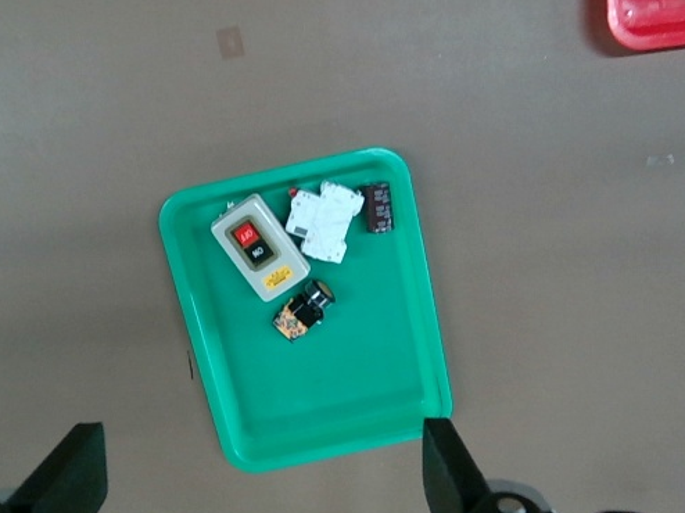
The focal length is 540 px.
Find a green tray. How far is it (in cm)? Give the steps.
Location: (357, 384)
Edges: (277, 168), (341, 453)
Size in the image = √((341 − 277)² + (453 − 168)²) = 292 px
Physical size ≈ 33.1 cm
Distance from the camera = focal length × physical size / size in the image = 540 × 33.1 / 292 = 61.2 cm
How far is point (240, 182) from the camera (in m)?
0.56
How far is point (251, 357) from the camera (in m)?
0.61
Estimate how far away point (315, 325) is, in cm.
60.8
